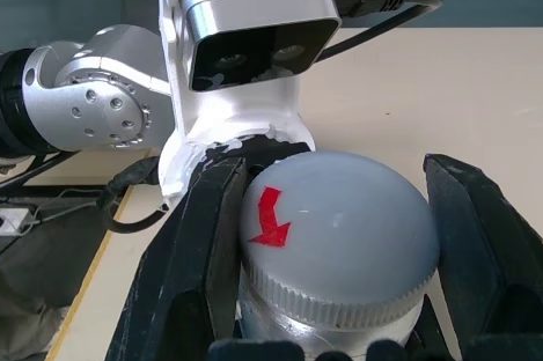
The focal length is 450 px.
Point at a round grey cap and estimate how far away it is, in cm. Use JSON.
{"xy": [335, 227], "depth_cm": 10.3}
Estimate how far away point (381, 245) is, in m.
0.102
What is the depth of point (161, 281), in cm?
7.8
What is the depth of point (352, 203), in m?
0.108
